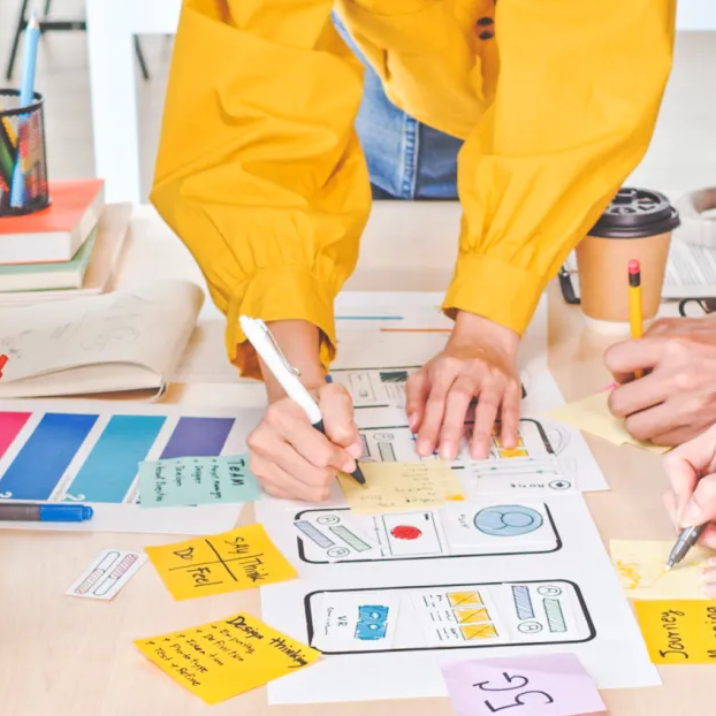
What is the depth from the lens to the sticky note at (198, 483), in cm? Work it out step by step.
Edges: (138, 483), (256, 479)
Actual size across the line of sight ≈ 9.1 cm
Size in pixels = sqrt((256 - 138)^2 + (483 - 479)^2) = 118 px
Focal length ≈ 1430 px
Depth = focal length * actual size / size in pixels = 1430 * 9.1 / 118 = 110.3 cm
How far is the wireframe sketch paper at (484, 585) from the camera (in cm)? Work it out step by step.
Edges: (261, 612), (628, 600)
Actual size across the line of sight ≈ 24.3 cm
Size in pixels = sqrt((628 - 261)^2 + (612 - 600)^2) = 367 px
Depth = focal length * actual size / size in pixels = 1430 * 24.3 / 367 = 94.7 cm
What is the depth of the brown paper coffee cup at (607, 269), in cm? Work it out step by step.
Edges: (639, 188), (604, 332)
Actual size across the line of sight ≈ 14.8 cm
Size in pixels = sqrt((639 - 604)^2 + (332 - 188)^2) = 148 px
Depth = focal length * actual size / size in pixels = 1430 * 14.8 / 148 = 143.0 cm
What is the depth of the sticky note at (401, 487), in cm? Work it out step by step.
Edges: (341, 490), (459, 481)
Actual size across the line of sight ≈ 9.1 cm
Size in pixels = sqrt((459 - 341)^2 + (490 - 481)^2) = 118 px
Depth = focal length * actual size / size in pixels = 1430 * 9.1 / 118 = 110.3 cm
